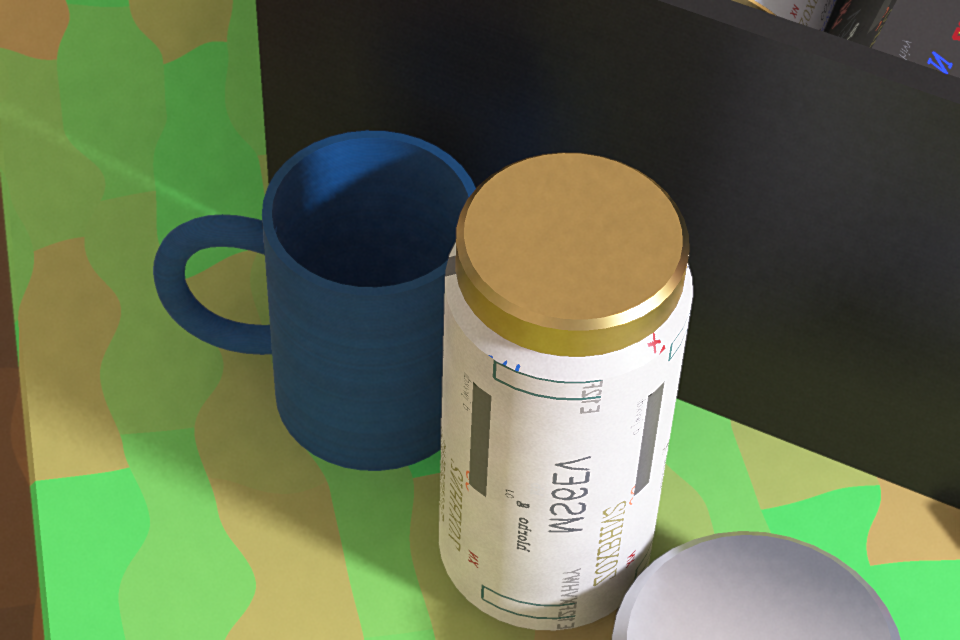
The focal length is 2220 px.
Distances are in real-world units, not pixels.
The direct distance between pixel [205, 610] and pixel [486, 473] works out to 11.5 centimetres.
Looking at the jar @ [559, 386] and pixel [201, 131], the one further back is pixel [201, 131].
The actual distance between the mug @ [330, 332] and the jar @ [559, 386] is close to 10.8 centimetres.
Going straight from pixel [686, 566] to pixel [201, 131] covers 26.2 centimetres.
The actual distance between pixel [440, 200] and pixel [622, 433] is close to 12.7 centimetres.
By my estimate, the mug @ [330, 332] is 66.3 centimetres from the camera.
